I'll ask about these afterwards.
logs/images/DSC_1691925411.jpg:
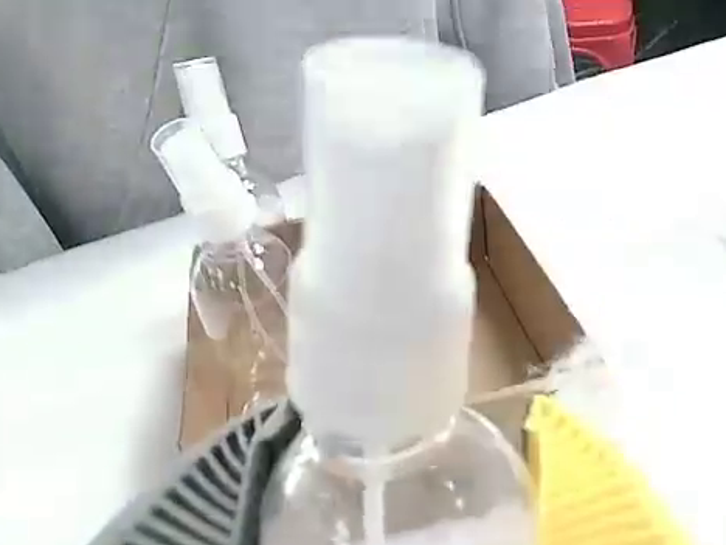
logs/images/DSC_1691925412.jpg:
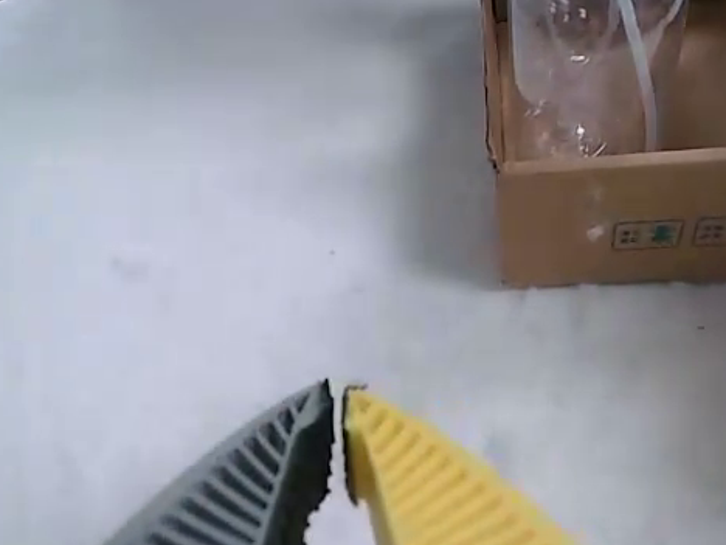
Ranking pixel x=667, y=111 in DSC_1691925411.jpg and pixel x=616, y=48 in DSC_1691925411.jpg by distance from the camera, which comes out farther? pixel x=616, y=48 in DSC_1691925411.jpg
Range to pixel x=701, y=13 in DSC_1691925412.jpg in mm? about 325 millimeters
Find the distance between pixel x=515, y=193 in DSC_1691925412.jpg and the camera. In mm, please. about 217 millimeters
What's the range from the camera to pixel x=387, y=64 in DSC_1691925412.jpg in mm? about 343 millimeters
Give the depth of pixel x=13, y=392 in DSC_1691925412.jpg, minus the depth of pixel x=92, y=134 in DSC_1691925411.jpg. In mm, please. -228 millimeters
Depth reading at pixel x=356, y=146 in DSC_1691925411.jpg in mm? about 72 millimeters
